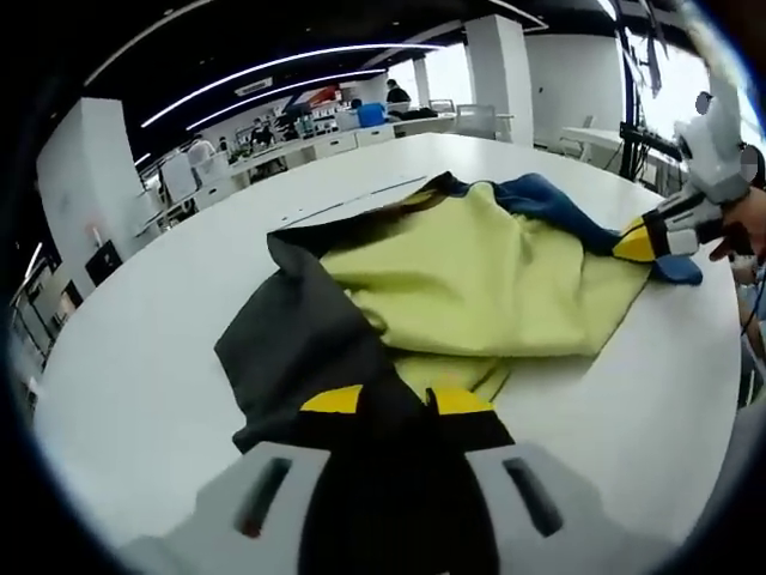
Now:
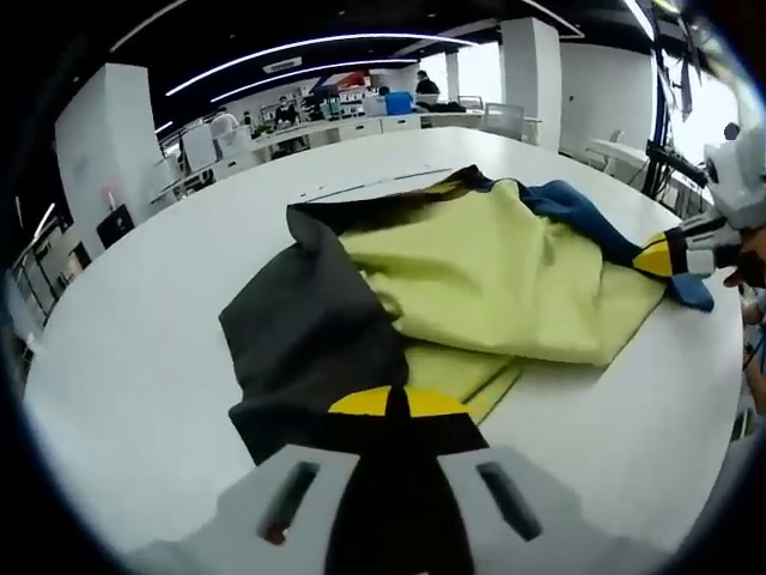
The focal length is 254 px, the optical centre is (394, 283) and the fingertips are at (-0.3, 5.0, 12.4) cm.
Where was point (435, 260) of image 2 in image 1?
[415, 272]
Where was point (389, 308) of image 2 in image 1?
[375, 323]
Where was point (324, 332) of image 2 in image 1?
[313, 353]
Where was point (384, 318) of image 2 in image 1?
[371, 333]
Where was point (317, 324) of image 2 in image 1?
[306, 346]
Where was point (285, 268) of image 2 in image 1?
[270, 297]
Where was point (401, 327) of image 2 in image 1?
[389, 340]
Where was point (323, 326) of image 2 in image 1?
[312, 347]
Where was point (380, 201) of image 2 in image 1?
[357, 219]
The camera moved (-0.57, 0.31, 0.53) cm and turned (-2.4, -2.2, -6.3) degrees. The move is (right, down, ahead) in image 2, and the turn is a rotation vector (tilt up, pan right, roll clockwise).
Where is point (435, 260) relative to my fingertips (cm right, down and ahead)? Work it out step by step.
In image 1: (415, 272)
Lens distortion: small
Corrected for the turn = (415, 272) rotated by (2.4, 2.2, 6.3) degrees = (427, 264)
Parallax in x = 427 - 435 = -8 px, too small to triangulate
Depth by eye ≈ 18.6 cm
Right of the camera = (x - centre x) · depth / focal length = (435 - 394) · 18.6 / 254 = 3.0 cm
Down from the camera = (y - centre y) · depth / focal length = (260 - 283) · 18.6 / 254 = -1.7 cm
From the fingertips = (right, down, depth) - fingertips = (3.0, -1.7, 18.6) - (-0.3, 5.0, 12.4) = (3.3, -6.7, 6.2) cm
Would the fingertips close on that exact spot? no
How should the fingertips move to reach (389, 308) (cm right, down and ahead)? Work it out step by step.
In image 1: (375, 323)
Lens distortion: small
Corrected for the turn = (375, 323) rotated by (2.4, 2.2, 6.3) degrees = (381, 310)
Parallax in x = 381 - 389 = -8 px, too small to triangulate
Depth by eye ≈ 15.4 cm
Right of the camera = (x - centre x) · depth / focal length = (389 - 394) · 15.4 / 254 = -0.3 cm
Down from the camera = (y - centre y) · depth / focal length = (308 - 283) · 15.4 / 254 = 1.5 cm
From the fingertips = (right, down, depth) - fingertips = (-0.3, 1.5, 15.4) - (-0.3, 5.0, 12.4) = (0.0, -3.5, 3.0) cm
Would the fingertips close on that exact spot? no
